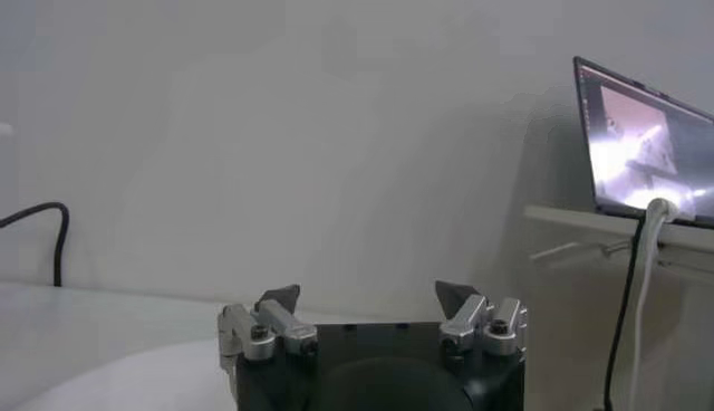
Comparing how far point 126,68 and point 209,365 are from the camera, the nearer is point 209,365.
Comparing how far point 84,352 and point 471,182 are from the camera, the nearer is point 84,352.
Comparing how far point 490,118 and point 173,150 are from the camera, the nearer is point 173,150.
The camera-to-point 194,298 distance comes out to 50.5 centimeters.
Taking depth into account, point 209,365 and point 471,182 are 46.1 centimeters apart.
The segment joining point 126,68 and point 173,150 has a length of 11.0 centimeters.
